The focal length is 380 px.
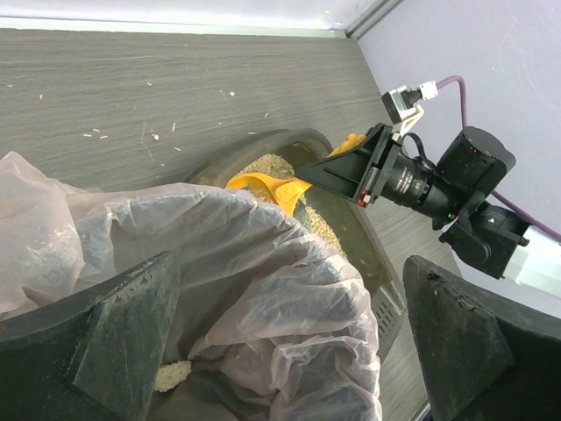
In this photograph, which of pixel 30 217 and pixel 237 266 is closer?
pixel 30 217

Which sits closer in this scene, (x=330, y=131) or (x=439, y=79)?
(x=330, y=131)

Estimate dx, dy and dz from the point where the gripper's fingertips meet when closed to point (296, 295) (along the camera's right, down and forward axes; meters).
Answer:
(0.007, 0.040, 0.113)

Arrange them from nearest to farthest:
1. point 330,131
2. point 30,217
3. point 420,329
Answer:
point 420,329, point 30,217, point 330,131

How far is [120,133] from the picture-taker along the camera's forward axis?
479 millimetres

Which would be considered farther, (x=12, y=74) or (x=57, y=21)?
(x=57, y=21)

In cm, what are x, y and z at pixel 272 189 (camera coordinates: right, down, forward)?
(-1.0, -2.5, 46.3)

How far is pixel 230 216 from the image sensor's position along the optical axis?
23.7 centimetres

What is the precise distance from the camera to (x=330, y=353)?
0.856ft

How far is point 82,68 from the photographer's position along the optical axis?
47.7cm

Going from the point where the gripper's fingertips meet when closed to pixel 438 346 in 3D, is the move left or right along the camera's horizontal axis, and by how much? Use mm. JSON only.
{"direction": "right", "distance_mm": 42}

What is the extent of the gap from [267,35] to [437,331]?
2.227ft

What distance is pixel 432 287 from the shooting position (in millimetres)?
114

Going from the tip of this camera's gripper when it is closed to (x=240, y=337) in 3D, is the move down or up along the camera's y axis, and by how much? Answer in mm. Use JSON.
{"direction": "down", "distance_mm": 79}

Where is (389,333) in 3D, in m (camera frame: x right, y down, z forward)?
(0.159, 0.179, 0.542)

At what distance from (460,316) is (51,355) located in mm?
92

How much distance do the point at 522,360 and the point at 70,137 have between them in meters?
0.486

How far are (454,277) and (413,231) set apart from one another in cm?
67.2

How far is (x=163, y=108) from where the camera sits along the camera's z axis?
52.3 cm

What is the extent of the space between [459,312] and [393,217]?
65.5 centimetres

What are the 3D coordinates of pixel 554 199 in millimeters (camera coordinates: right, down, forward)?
(502, -20, 667)

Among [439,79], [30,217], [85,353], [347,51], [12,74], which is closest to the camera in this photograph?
[85,353]

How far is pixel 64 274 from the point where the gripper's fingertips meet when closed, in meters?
0.097

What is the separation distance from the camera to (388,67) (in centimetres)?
82.1

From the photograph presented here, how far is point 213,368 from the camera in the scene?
0.367 m

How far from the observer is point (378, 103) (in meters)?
0.816

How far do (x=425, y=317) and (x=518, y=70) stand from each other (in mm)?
710
